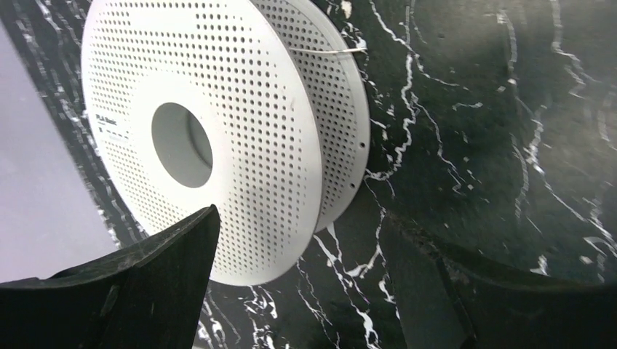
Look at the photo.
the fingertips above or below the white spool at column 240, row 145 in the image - below
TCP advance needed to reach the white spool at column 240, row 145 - 3.6 cm
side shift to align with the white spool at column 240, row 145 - left 3.0 cm
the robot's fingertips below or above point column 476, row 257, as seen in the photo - above
